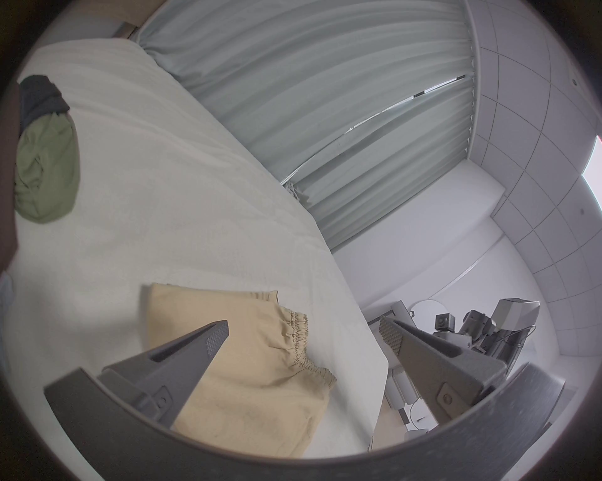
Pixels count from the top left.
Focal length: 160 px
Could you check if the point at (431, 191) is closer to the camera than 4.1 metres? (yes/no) Yes
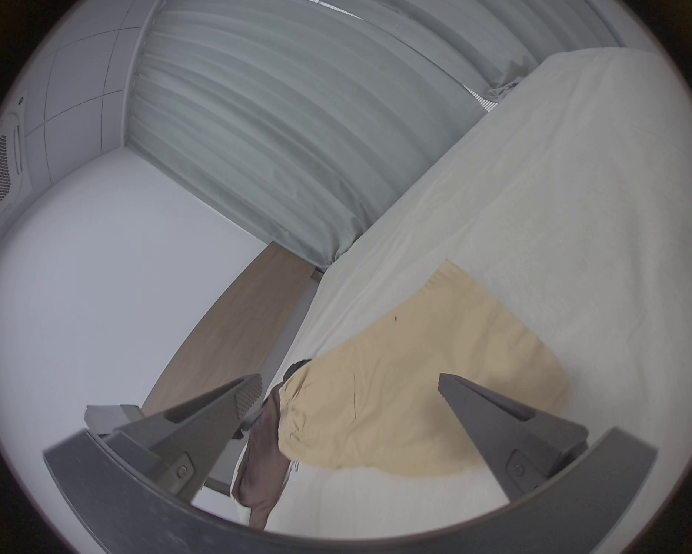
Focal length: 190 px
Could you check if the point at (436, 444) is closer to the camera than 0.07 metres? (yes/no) No
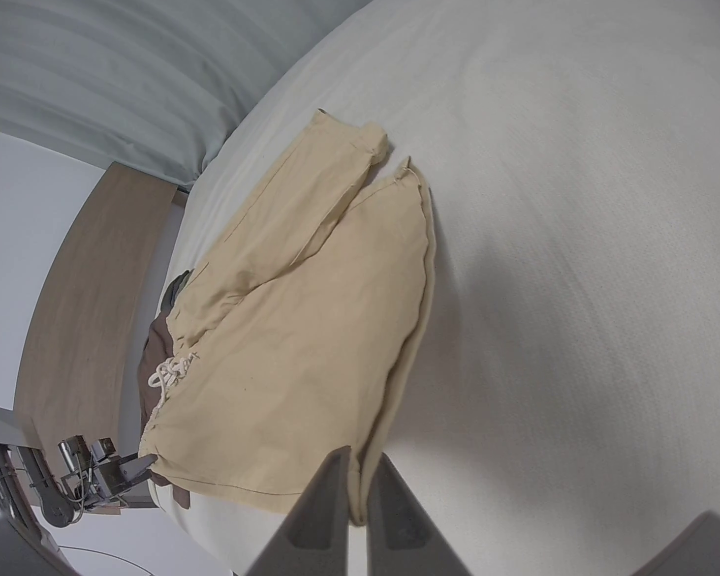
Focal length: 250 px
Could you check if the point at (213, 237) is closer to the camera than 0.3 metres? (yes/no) No
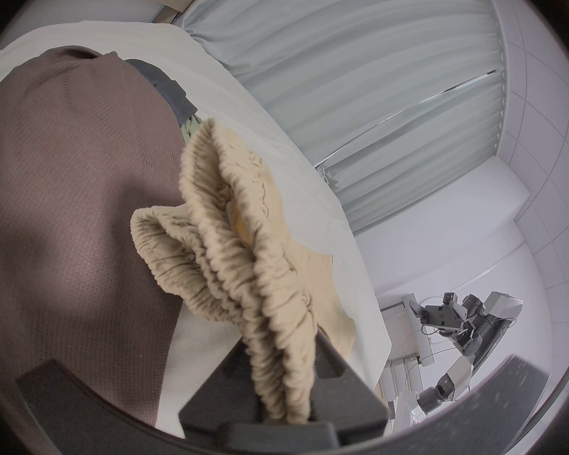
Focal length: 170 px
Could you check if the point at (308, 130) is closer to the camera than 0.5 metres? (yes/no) No
